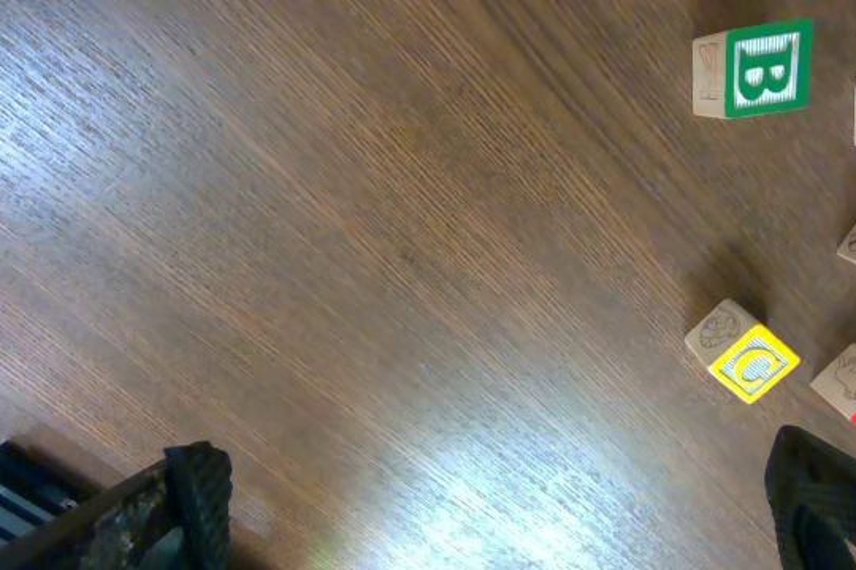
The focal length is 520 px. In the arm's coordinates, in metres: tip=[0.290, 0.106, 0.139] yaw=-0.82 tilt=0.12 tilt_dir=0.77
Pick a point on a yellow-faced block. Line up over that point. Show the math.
Yellow-faced block: pixel (758, 361)
Going straight down, the gripper lands at: (482, 252)
Error right in the picture ~ 0.120 m
Error up in the picture ~ -0.040 m
Picture right, in the arm's axes = (cos(yaw), sin(yaw)) = (cos(-0.82), sin(-0.82)) = (0.682, -0.731)
Picture up, in the arm's axes = (-sin(yaw), cos(yaw)) = (0.731, 0.682)
Move = error right * picture right + error up * picture up = 0.120 * (0.682, -0.731) + (-0.040) * (0.731, 0.682) = (0.053, -0.115) m
New position = tip + move = (0.290, 0.106) + (0.053, -0.115) = (0.343, -0.009) m
Length of the move = sqrt(0.053**2 + (-0.115)**2) = 0.127 m
Lined up before moving (within 0.02 m)? 0.127 >= 0.02, so no
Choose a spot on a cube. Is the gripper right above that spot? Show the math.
Cube: pixel (752, 60)
Going straight down, the gripper lands at: (482, 252)
Error right in the picture ~ 0.094 m
Error up in the picture ~ 0.080 m
Picture right, in the arm's axes = (cos(yaw), sin(yaw)) = (cos(-0.82), sin(-0.82)) = (0.682, -0.731)
Picture up, in the arm's axes = (-sin(yaw), cos(yaw)) = (0.731, 0.682)
Move = error right * picture right + error up * picture up = 0.094 * (0.682, -0.731) + 0.080 * (0.731, 0.682) = (0.123, -0.014) m
New position = tip + move = (0.290, 0.106) + (0.123, -0.014) = (0.413, 0.092) m
Length of the move = sqrt(0.123**2 + (-0.014)**2) = 0.124 m
Lined up (within 0.02 m)? 0.124 >= 0.02, so no
